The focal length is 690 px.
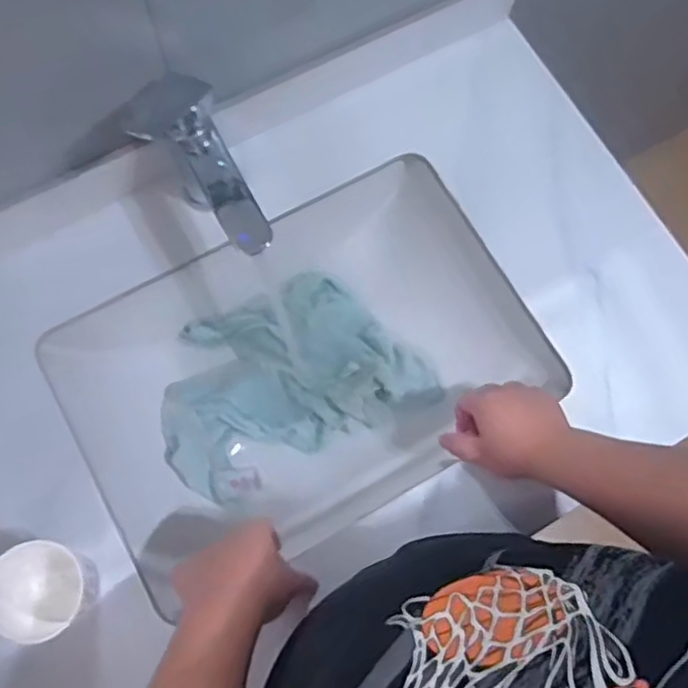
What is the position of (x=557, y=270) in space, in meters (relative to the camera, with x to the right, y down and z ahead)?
(0.216, -0.074, 0.698)

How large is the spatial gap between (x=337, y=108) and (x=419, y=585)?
1.642ft

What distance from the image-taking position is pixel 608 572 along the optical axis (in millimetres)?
339

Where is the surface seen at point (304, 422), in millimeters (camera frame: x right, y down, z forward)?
(-44, 87, 762)

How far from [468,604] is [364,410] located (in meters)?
0.409

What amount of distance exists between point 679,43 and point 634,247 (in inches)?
59.17

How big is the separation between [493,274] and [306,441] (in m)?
0.269

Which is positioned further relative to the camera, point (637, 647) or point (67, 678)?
point (67, 678)

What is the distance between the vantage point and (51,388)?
66.2 centimetres

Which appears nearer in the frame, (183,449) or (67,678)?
(67,678)

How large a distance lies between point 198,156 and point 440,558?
1.283ft

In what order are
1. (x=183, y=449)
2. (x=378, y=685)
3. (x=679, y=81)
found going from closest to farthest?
(x=378, y=685), (x=183, y=449), (x=679, y=81)

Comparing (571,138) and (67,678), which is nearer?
(67,678)

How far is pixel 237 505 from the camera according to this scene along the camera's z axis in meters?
0.724

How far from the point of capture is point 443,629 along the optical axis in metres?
0.346

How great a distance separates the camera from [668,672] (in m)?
0.263

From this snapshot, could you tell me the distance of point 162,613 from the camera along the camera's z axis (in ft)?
1.997

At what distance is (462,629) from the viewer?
342mm

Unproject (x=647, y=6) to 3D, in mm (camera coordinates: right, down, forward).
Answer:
(813, -904, 1849)

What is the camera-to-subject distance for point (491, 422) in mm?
612

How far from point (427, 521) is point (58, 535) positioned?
33.1 cm

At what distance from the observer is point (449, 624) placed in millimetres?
348

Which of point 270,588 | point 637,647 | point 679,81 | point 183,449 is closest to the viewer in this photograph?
point 637,647
